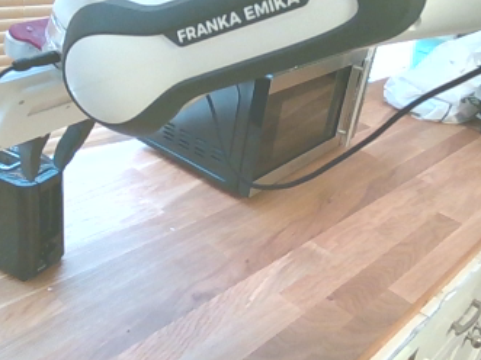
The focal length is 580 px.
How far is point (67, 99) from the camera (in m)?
0.57
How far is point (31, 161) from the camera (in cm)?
61.9
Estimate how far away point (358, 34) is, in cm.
33.4
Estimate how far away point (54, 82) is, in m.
0.53
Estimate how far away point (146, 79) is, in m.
0.39
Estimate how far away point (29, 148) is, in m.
0.61
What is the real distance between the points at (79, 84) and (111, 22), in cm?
5.1
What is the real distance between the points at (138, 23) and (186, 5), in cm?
3.6
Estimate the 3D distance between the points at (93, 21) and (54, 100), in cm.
18.3
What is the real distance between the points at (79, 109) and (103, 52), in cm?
22.1
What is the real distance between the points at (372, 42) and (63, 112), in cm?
34.2
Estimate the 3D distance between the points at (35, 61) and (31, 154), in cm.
13.9
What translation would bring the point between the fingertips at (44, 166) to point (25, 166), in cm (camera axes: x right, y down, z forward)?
-0.9, -0.2, -3.6
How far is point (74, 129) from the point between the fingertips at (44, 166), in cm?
6.1
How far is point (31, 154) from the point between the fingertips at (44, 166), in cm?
6.2
